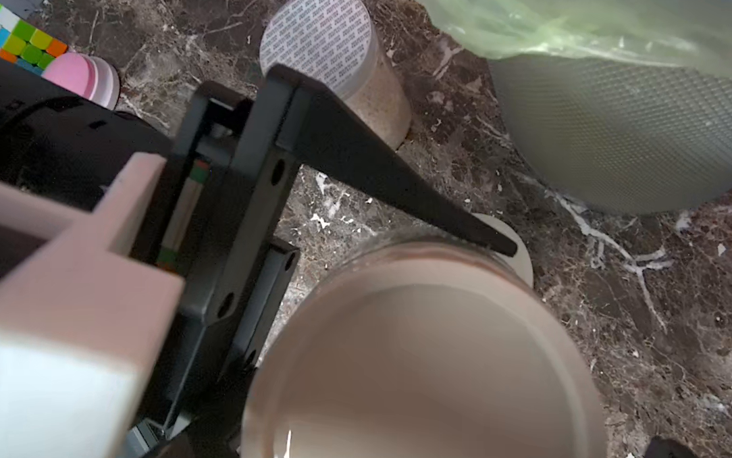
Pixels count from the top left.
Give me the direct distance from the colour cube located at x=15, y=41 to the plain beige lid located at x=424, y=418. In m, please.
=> ~0.625 m
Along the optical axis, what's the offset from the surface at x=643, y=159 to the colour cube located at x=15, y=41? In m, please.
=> ~0.309 m
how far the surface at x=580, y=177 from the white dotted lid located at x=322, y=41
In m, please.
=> ~0.196 m
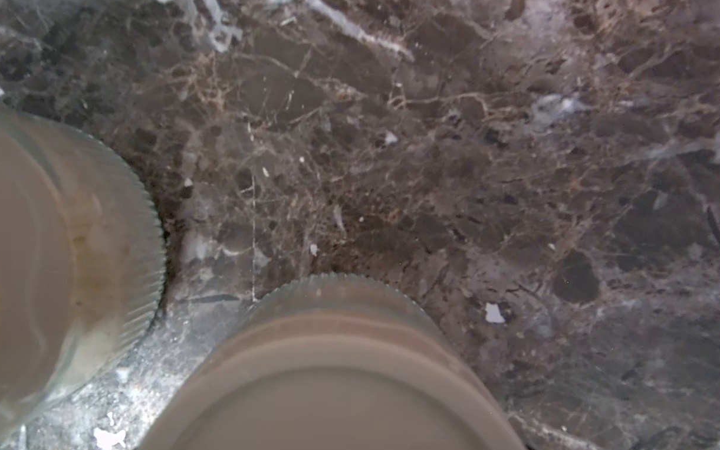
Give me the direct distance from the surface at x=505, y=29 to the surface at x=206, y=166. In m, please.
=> ~0.112 m
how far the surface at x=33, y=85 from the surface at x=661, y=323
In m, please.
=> ~0.234 m
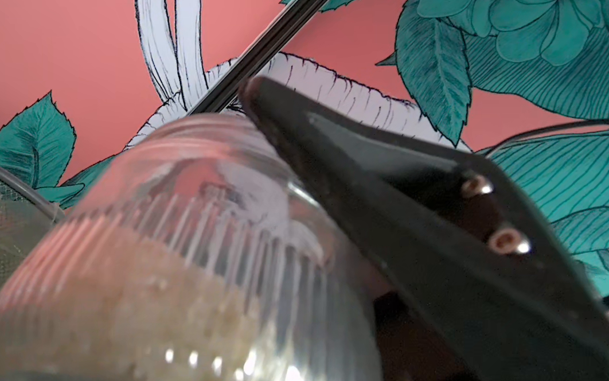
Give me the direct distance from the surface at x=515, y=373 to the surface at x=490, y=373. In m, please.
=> ~0.004 m
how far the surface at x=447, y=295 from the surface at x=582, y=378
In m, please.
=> ~0.021 m
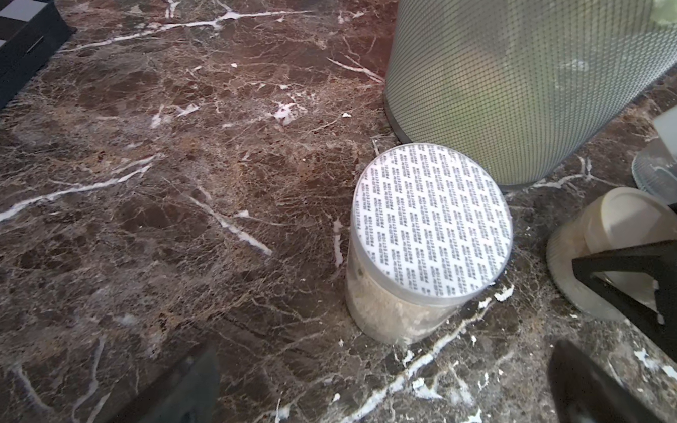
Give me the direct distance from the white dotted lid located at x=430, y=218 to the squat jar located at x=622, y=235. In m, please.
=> ~0.163 m
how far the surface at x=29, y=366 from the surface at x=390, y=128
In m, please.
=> ~0.314 m
